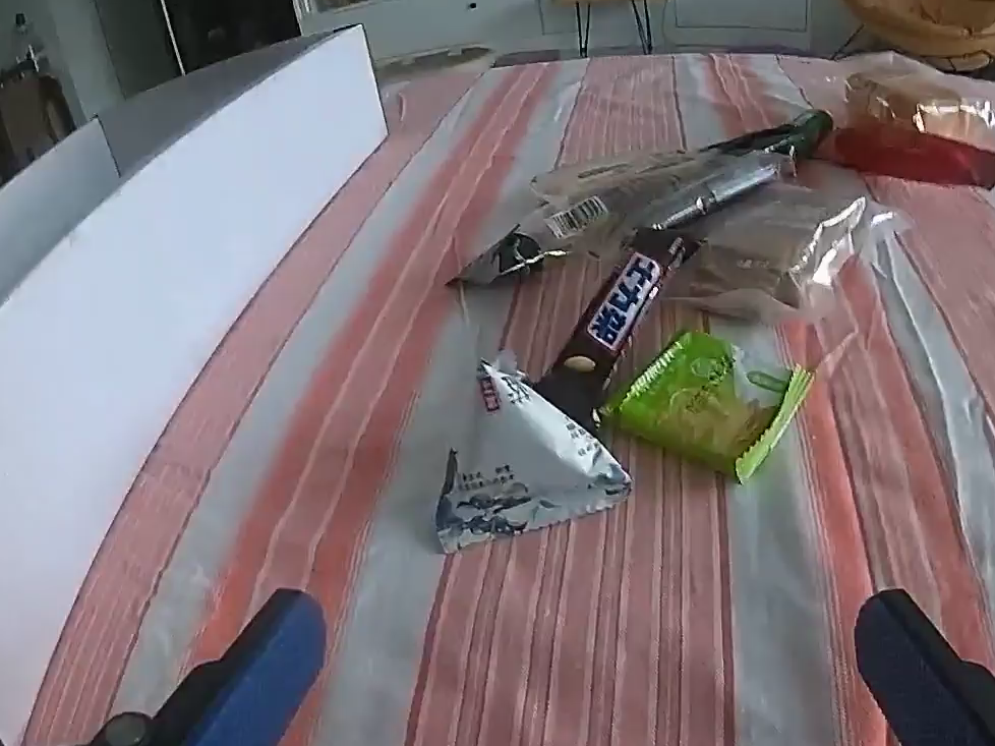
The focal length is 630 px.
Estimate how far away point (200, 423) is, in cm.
24.0
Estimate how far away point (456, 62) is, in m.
2.36
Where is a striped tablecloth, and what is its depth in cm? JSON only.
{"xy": [579, 732], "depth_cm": 14.5}
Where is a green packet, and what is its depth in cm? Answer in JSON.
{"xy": [706, 401], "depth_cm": 20.8}
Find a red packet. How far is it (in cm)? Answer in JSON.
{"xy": [915, 152], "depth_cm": 29.9}
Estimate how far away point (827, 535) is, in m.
0.18
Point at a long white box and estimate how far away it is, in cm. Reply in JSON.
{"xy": [70, 365], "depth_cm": 18.1}
